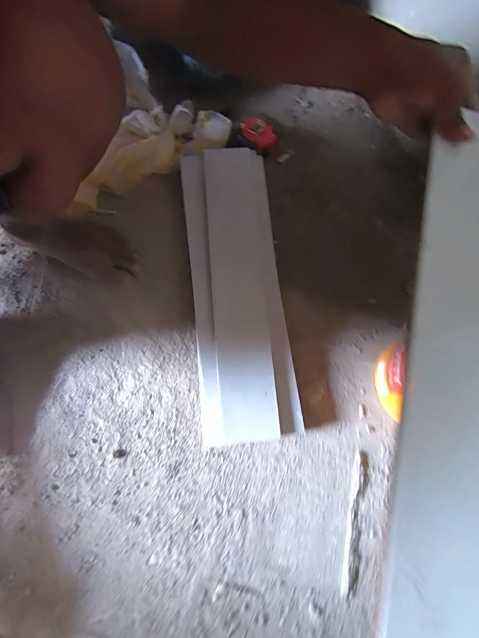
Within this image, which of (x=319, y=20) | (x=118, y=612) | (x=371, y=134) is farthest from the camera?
(x=371, y=134)

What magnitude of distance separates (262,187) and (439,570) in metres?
0.551

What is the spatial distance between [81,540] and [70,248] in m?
0.448

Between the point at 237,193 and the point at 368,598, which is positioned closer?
the point at 368,598

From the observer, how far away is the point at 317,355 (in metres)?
0.498

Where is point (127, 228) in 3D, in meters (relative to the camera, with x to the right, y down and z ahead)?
(-0.205, -0.166, 0.557)

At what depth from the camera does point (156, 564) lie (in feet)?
1.365

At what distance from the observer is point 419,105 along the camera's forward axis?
0.305 metres

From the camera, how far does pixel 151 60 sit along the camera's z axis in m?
0.593

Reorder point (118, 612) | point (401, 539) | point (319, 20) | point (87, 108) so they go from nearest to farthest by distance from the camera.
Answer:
point (87, 108) → point (401, 539) → point (319, 20) → point (118, 612)

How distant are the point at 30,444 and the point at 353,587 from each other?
1.633 feet

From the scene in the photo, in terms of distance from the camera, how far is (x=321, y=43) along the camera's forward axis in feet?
0.937

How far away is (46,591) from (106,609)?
0.286ft

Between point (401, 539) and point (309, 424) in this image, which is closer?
point (401, 539)

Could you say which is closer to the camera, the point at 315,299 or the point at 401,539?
the point at 401,539

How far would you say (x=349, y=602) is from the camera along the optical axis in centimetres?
40.3

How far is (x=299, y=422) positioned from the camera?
17.20 inches

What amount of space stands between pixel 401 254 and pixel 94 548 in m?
0.661

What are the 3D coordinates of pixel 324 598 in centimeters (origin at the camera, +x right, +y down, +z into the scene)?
(11.3, 36.9, 40.5)

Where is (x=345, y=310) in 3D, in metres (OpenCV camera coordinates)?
(0.178, -0.014, 0.513)

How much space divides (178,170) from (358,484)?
610mm

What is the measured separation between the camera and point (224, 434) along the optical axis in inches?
16.79

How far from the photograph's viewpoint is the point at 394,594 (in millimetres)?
218
